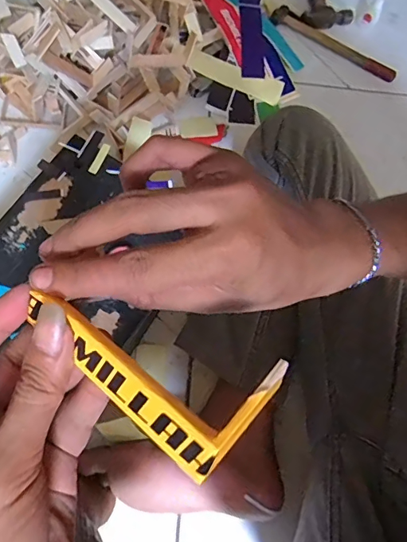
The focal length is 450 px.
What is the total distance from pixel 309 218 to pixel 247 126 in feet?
1.681

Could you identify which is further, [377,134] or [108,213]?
[377,134]

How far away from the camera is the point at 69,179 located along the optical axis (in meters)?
0.521

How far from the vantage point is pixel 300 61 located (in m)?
0.766

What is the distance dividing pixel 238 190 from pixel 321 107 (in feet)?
2.081

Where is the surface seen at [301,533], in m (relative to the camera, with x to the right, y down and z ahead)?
(0.087, 0.239, 0.467)

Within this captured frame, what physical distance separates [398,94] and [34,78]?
1.993 ft

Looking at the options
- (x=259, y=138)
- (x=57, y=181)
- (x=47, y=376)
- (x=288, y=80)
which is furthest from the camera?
(x=288, y=80)

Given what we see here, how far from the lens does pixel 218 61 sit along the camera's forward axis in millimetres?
704

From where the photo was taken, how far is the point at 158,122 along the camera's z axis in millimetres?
695

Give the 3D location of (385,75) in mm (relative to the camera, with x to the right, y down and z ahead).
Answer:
(310, -342, 787)

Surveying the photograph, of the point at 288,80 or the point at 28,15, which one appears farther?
the point at 288,80

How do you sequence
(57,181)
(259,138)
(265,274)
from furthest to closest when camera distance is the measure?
(259,138)
(57,181)
(265,274)

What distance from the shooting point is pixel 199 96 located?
2.337 feet

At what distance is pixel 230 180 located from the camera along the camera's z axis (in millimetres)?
205

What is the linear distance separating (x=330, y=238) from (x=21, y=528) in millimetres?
197

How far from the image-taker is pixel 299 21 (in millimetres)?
782

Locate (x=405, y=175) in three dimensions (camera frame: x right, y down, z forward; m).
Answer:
(0.323, -0.160, 0.764)

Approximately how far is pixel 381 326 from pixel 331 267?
26.1cm

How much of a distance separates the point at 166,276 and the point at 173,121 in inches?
22.20

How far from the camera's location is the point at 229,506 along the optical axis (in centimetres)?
52.6

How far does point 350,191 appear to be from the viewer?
0.550 meters

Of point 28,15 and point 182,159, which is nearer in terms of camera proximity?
point 182,159
